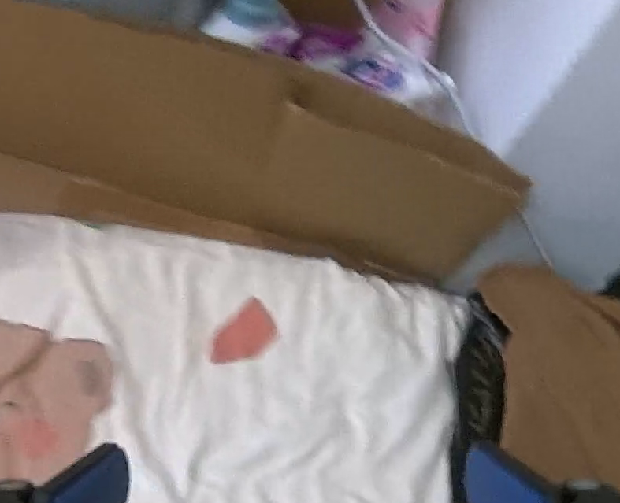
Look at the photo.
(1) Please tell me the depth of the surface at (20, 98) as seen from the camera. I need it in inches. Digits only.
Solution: 21.8
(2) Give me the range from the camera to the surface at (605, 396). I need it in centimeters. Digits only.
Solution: 51.5
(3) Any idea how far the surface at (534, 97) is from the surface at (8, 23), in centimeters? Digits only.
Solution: 50.0
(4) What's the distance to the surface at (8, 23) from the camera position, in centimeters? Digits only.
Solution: 48.0
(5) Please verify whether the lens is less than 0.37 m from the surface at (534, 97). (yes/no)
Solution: No
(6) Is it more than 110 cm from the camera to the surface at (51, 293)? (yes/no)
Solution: No
